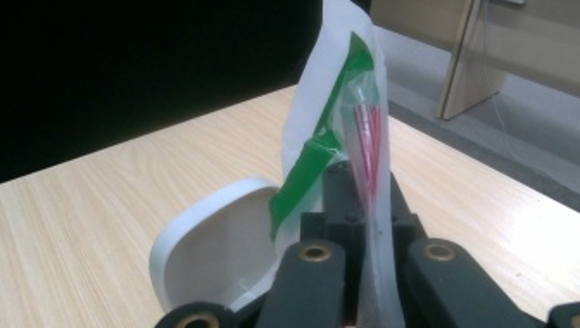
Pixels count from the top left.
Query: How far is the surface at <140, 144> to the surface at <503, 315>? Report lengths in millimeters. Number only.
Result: 524
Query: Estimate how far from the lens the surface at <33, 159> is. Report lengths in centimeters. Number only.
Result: 68.2
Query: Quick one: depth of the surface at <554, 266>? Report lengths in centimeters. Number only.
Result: 34.8
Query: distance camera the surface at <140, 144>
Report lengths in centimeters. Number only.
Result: 52.0
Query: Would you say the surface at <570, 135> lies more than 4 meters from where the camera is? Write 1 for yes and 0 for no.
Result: 0
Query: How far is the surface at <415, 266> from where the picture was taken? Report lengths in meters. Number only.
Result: 0.066
